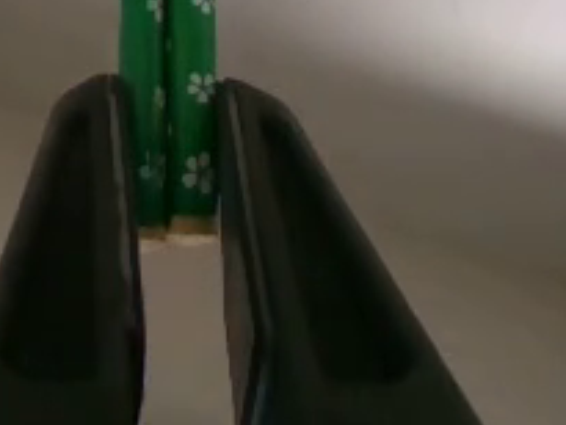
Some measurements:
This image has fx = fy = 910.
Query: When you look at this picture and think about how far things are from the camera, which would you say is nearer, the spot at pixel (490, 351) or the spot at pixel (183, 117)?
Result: the spot at pixel (183, 117)
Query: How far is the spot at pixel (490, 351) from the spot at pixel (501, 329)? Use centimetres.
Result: 2.0 cm
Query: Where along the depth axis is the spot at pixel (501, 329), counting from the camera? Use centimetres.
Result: 32.7 cm
